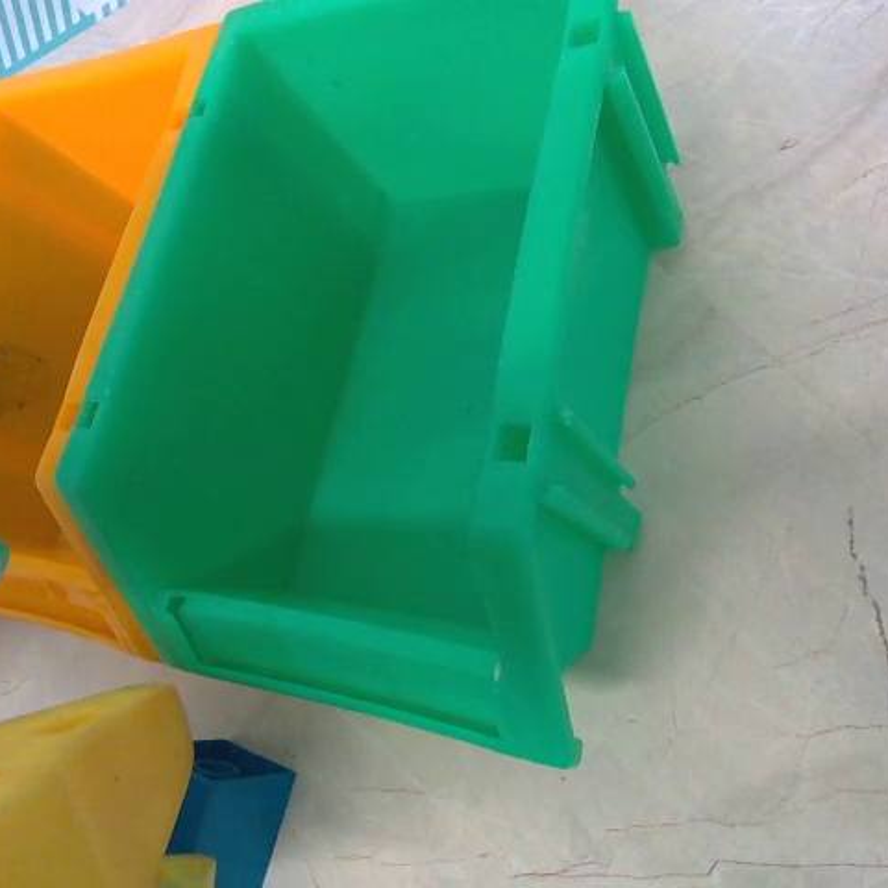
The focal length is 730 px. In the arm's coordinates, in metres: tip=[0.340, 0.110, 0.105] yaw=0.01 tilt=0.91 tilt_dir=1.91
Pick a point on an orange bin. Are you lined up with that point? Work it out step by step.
Orange bin: pixel (65, 148)
Going straight down, the gripper lands at: (696, 726)
Offset right in the picture ≈ -0.202 m
Offset up in the picture ≈ 0.202 m
Picture right, in the arm's axes = (cos(yaw), sin(yaw)) = (cos(0.01), sin(0.01)) = (1.000, 0.010)
Picture up, in the arm's axes = (-sin(yaw), cos(yaw)) = (-0.010, 1.000)
Move = offset right × picture right + offset up × picture up = -0.202 × (1.000, 0.010) + 0.202 × (-0.010, 1.000) = (-0.204, 0.200) m
Goal = tip + move = (0.340, 0.110) + (-0.204, 0.200) = (0.136, 0.310) m
Length of the move = √((-0.204)² + 0.200²) = 0.286 m
Lined up (within 0.02 m)? 0.286 ≥ 0.02, so no
